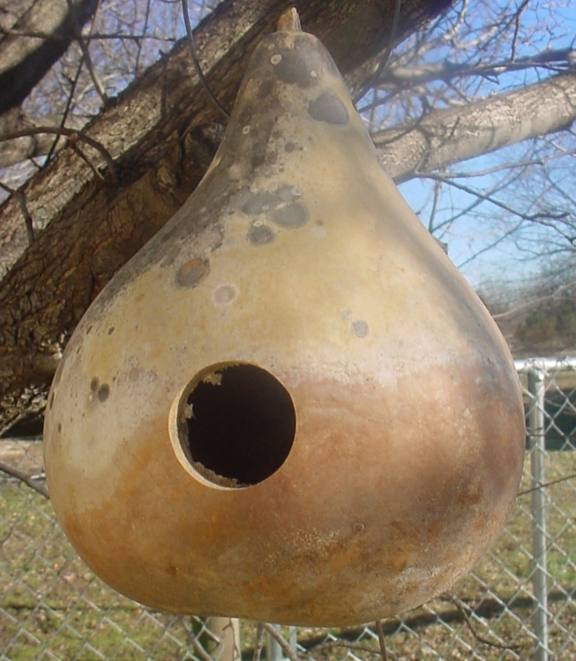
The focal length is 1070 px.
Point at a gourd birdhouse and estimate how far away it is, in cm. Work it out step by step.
Location: (285, 381)
Edges: (266, 617), (313, 39)
Apparent size = sqrt((313 - 266)**2 + (617 - 39)**2) = 580 px
True size ~ 25.5 cm
Distance = focal length * true size / apparent size = 1070 * 25.5 / 580 = 47.0 cm
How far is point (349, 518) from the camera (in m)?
0.445
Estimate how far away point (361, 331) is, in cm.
45.3
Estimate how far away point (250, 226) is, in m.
0.489
